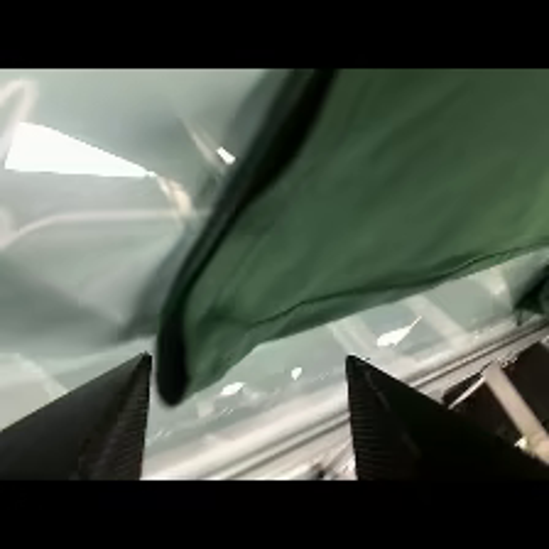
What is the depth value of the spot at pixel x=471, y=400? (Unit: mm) 701 millimeters
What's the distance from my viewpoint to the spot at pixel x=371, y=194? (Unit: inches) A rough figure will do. 8 inches
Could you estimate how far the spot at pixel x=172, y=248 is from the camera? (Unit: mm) 159 millimeters
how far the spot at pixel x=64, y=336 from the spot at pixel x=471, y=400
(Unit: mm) 635 millimeters
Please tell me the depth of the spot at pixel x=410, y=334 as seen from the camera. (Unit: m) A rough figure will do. 0.36 meters
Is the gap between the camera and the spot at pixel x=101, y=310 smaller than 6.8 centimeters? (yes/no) No
